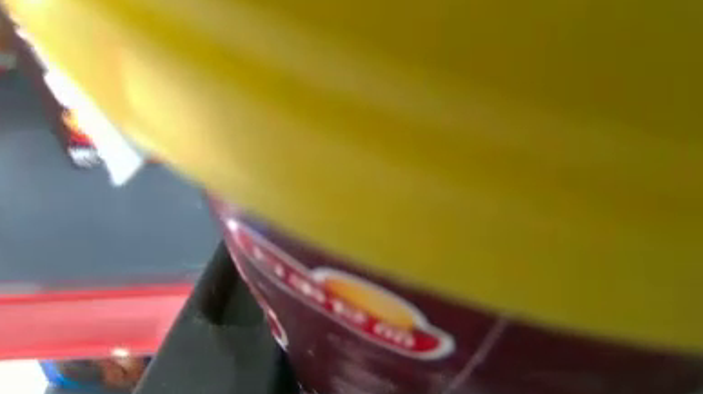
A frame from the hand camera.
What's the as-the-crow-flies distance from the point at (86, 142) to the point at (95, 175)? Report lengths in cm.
2.2 cm.
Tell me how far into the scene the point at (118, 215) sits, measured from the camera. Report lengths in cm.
35.3 cm.
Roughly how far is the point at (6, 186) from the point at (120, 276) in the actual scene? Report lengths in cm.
11.0 cm.
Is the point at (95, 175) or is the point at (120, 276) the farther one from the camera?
The point at (95, 175).
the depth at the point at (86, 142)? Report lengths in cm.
36.5 cm.
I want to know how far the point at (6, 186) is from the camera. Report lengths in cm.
37.2 cm.
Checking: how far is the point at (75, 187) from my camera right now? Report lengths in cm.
36.9 cm.
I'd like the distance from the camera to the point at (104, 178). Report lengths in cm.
37.4 cm.
